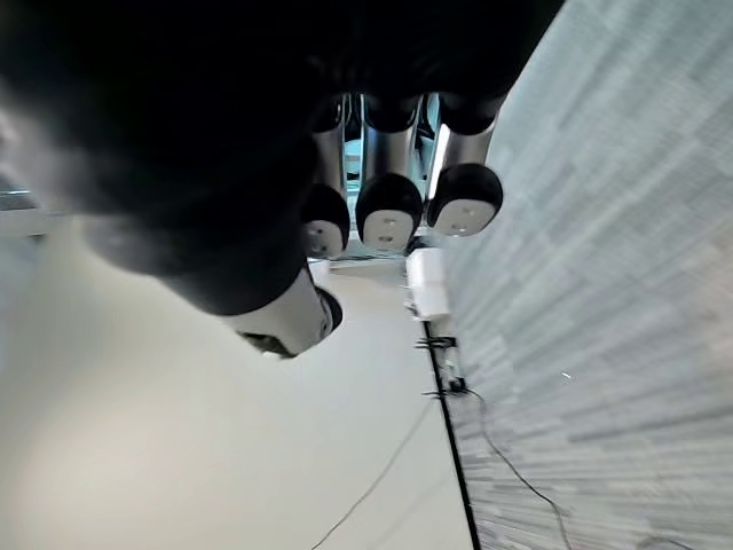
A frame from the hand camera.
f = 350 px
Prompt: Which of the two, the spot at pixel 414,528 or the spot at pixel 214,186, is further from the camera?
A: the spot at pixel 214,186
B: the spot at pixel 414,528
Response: B

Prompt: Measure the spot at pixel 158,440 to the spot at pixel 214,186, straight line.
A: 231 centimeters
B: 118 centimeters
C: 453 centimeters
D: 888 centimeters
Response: A

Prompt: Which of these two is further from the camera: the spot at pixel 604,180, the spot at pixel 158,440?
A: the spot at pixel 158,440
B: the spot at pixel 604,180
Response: A

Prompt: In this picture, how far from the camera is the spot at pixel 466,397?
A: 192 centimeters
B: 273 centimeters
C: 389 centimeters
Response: A

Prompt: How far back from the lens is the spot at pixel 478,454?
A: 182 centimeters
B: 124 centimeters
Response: A

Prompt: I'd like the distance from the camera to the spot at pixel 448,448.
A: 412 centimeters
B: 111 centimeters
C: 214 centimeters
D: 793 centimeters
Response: C

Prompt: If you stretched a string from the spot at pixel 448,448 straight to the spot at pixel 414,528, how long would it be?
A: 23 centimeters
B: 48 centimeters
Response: B

